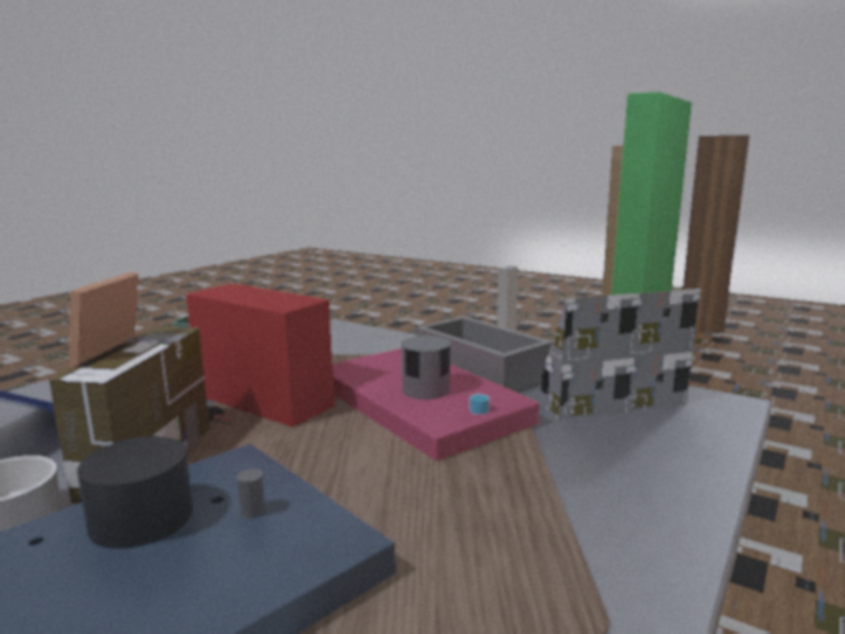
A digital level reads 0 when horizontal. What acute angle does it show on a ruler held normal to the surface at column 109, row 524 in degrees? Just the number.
0
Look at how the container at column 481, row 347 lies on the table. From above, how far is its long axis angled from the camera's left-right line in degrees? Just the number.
50
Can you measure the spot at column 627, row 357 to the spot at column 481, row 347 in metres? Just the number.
0.13
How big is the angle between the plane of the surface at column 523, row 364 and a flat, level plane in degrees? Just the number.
90
